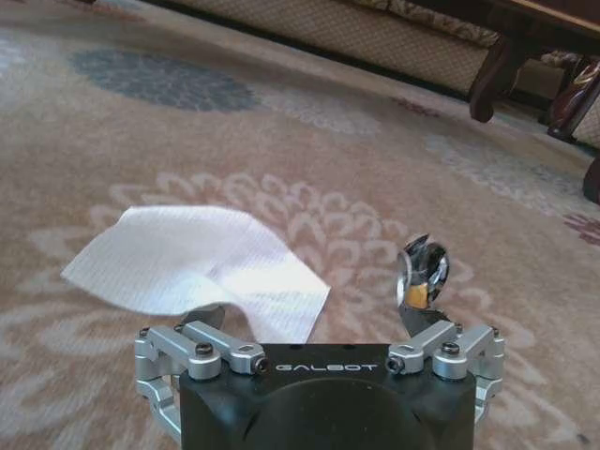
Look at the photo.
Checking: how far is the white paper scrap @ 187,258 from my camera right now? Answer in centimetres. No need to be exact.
Approximately 30cm.
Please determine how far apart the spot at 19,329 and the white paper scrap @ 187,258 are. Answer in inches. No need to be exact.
Approximately 5in.
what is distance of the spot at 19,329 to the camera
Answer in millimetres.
Approximately 220mm.
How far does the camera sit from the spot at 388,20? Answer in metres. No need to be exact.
Approximately 1.65m.
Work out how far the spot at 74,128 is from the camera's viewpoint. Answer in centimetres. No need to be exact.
Approximately 46cm.
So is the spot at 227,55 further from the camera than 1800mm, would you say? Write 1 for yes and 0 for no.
0
